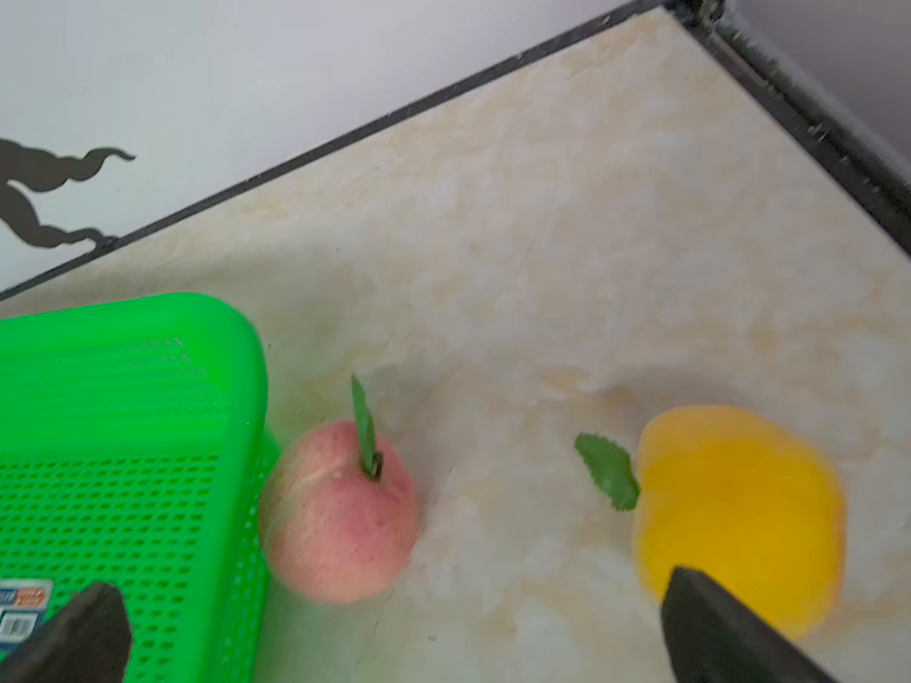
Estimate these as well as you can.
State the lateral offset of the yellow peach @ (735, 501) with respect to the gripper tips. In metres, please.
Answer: right by 0.115 m
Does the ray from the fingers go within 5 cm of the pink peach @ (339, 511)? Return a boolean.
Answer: false
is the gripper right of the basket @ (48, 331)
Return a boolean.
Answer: true
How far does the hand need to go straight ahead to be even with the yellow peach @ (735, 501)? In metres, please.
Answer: about 0.078 m
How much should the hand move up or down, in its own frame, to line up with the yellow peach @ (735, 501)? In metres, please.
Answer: down by 0.054 m
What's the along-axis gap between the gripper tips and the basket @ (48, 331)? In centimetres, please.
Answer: about 21.1 cm
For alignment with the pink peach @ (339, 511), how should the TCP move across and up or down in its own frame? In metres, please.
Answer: left by 0.025 m, down by 0.093 m
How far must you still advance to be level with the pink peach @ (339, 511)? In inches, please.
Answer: about 4.3 in
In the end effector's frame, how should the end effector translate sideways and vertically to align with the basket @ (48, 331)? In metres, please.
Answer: left by 0.200 m, down by 0.071 m
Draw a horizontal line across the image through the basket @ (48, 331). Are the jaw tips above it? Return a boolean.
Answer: false
